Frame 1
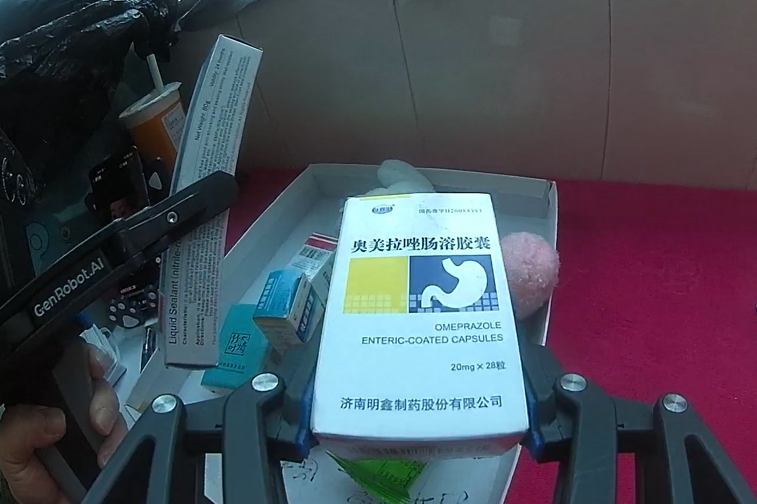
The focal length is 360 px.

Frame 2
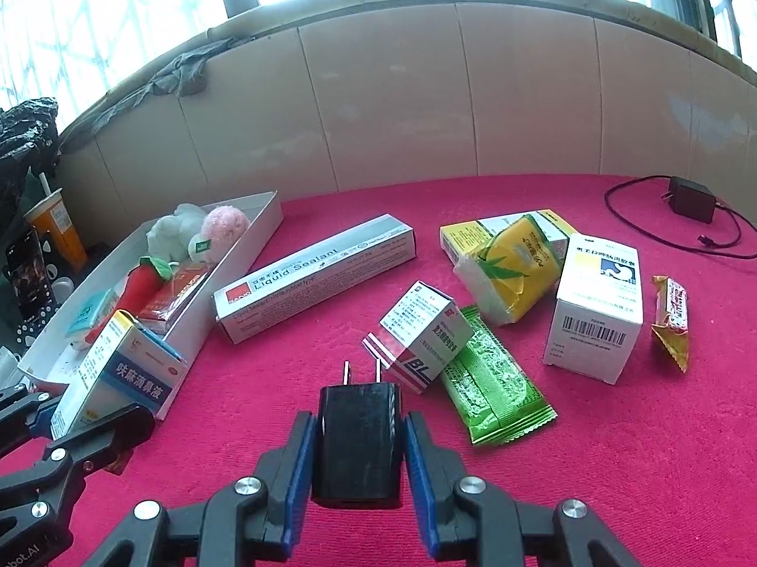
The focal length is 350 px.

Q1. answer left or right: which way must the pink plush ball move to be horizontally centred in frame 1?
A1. left

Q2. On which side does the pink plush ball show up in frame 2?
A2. left

